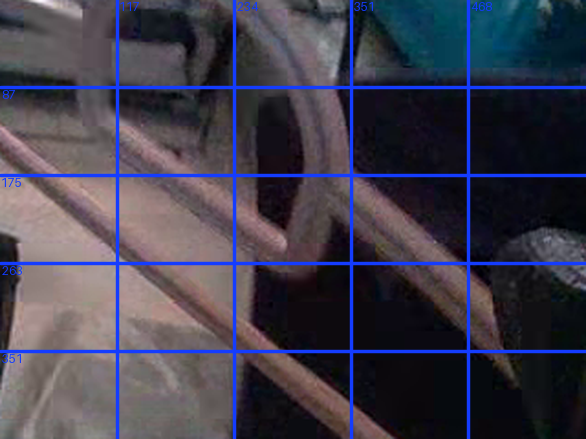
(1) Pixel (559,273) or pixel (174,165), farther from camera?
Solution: Pixel (174,165).
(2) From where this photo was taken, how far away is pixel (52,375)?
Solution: 0.937m.
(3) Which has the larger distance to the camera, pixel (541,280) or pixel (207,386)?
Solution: Pixel (207,386).
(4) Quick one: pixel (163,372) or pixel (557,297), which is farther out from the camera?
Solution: Pixel (163,372).
